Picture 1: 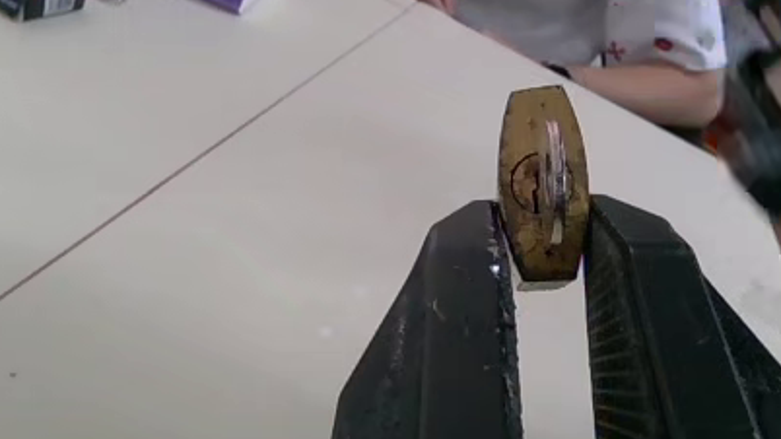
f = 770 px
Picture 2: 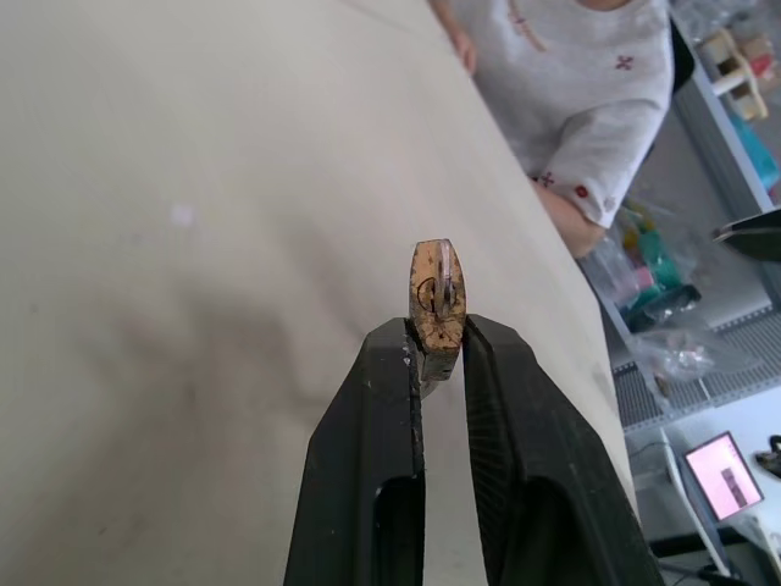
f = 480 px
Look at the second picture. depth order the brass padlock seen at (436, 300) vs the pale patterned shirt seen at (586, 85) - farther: the pale patterned shirt
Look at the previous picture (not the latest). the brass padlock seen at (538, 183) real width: 11 mm
